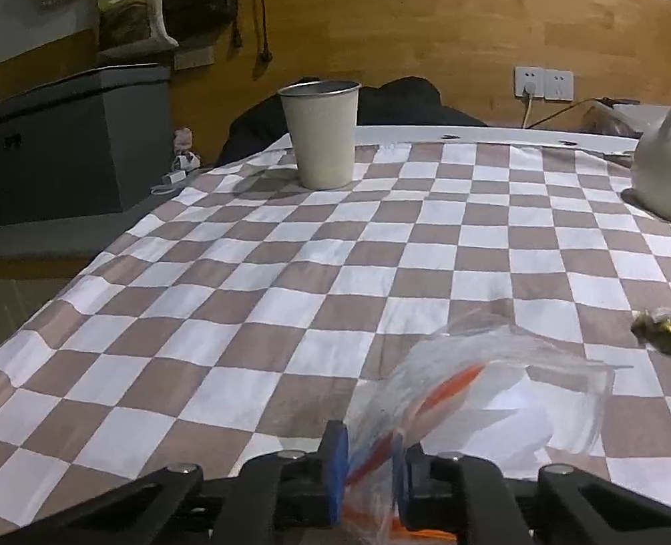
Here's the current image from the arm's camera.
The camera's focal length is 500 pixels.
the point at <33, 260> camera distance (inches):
43.1
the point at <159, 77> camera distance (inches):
53.2
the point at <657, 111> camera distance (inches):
40.8
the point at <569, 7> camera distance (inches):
45.0
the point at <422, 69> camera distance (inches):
51.7
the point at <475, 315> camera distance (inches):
10.9
